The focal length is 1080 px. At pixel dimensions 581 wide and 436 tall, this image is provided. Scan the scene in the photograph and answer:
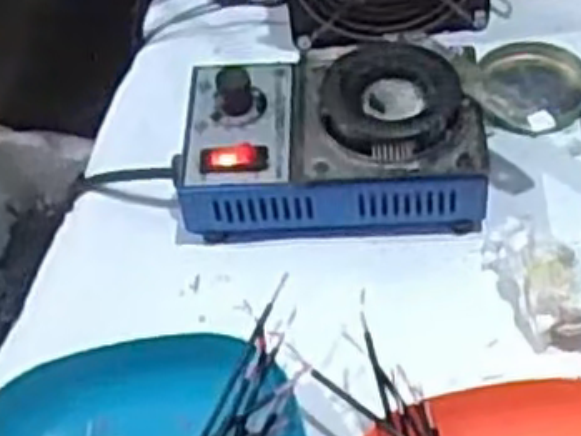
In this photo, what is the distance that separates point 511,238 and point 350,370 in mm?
99

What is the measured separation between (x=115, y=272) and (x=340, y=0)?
0.659ft

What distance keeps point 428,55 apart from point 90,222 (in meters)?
0.19

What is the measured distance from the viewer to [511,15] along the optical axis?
64.6 centimetres

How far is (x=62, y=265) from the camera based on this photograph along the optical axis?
55.8cm

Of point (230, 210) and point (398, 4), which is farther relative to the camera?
point (398, 4)

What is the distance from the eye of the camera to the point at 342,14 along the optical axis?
0.62 metres

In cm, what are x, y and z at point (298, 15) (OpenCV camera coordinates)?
(0.5, -11.8, 63.2)

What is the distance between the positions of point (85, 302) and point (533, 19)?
1.025 feet

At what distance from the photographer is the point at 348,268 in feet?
1.76

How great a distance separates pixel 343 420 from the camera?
0.48 metres

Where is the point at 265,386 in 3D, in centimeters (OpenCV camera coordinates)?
(-1.0, 7.2, 46.2)

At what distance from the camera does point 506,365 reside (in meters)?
0.49

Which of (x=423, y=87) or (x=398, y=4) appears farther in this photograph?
(x=398, y=4)

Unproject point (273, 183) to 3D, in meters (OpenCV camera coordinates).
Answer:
(-0.007, -0.016, 0.525)

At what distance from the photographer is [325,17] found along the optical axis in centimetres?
62.3

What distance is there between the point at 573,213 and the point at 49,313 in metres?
0.27

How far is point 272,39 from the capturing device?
66.1 centimetres

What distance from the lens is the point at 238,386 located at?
46.1 centimetres

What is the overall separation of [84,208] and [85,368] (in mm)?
118
